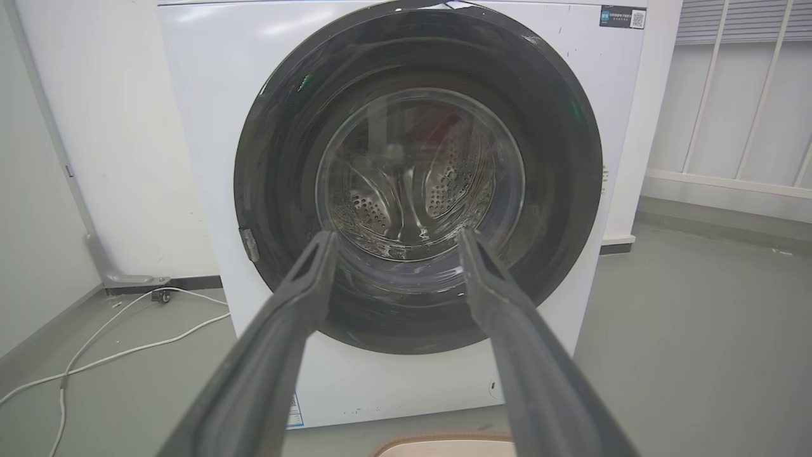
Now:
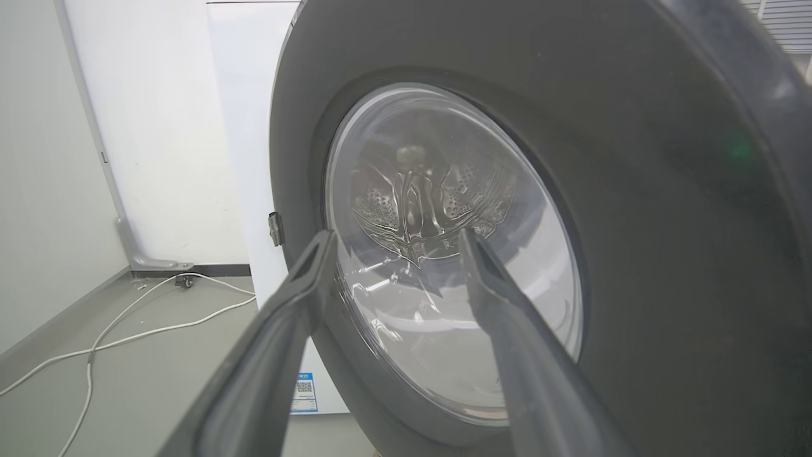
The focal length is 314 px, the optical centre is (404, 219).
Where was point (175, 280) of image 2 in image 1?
[151, 296]
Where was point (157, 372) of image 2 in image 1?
[134, 394]
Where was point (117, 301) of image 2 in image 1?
[90, 320]
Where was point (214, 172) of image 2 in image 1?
[187, 182]
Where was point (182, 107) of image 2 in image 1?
[149, 116]
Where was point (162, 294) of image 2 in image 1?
[138, 311]
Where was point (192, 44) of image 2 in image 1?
[157, 50]
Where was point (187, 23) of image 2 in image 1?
[150, 28]
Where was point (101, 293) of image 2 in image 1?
[73, 313]
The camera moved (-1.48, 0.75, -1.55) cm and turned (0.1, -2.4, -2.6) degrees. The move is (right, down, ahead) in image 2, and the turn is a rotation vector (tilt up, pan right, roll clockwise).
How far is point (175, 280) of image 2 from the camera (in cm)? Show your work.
Same point in image 1: (151, 296)
Lens distortion: small
With the camera's turn undone = (151, 296) rotated by (-0.1, 2.4, 2.6) degrees = (169, 283)
Disparity in x = 169 - 175 = -6 px, too small to triangulate
Estimated depth: about 113.3 cm
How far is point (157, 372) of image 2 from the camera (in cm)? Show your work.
Same point in image 1: (134, 394)
Lens distortion: too large to triangulate
Estimated depth: about 77.7 cm
